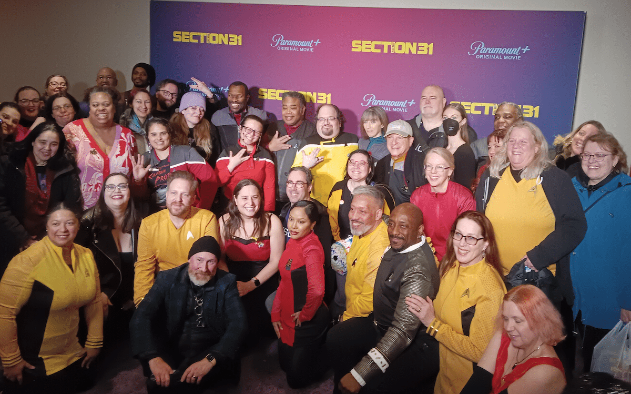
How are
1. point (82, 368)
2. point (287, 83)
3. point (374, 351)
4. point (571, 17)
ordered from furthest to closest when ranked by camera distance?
point (287, 83) > point (571, 17) > point (82, 368) > point (374, 351)

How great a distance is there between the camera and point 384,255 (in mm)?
2854

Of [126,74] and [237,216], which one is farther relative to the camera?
[126,74]

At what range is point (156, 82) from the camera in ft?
18.7

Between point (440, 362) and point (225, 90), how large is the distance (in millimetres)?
4022

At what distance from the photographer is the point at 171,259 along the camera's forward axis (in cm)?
337

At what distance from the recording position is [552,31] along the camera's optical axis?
4574 millimetres

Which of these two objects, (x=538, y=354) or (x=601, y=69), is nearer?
(x=538, y=354)

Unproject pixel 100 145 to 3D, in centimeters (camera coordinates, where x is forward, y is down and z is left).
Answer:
(374, -41, 170)

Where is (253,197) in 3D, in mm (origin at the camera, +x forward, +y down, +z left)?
(3459, 4, 455)

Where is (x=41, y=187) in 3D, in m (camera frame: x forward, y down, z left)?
(3.45, -0.07, 2.00)

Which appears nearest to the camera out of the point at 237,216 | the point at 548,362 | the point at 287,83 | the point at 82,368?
the point at 548,362

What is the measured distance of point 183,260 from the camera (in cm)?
337

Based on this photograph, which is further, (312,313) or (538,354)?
(312,313)

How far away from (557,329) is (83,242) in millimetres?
2970

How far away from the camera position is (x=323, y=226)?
3518 millimetres

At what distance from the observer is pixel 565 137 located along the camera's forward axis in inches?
184

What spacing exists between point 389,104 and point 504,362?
344 centimetres

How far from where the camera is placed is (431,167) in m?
3.16

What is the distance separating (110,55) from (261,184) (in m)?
3.16

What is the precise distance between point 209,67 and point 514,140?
3793mm

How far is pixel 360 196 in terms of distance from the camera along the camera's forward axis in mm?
3104

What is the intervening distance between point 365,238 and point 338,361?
2.61 feet
